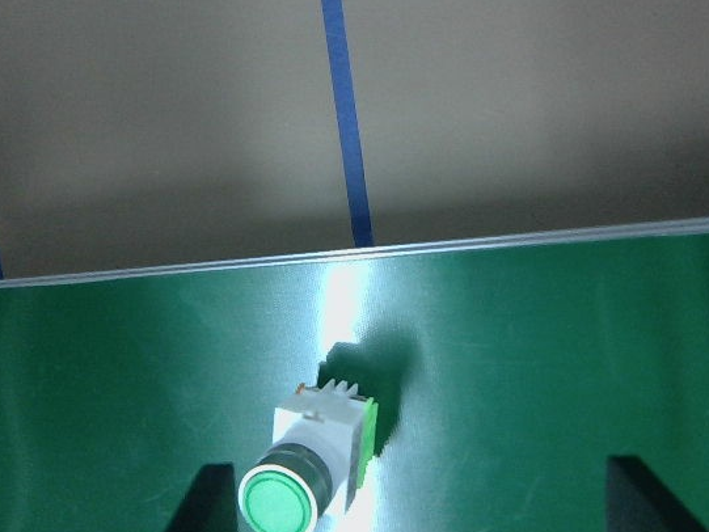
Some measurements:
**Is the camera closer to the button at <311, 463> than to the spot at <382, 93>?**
Yes.

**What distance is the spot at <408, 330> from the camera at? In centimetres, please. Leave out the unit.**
23.6

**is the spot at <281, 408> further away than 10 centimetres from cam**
Yes.

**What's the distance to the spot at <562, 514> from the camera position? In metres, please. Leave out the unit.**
0.230

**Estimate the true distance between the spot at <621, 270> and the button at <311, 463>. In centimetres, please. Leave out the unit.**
13.0

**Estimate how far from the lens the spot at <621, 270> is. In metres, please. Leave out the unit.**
0.206

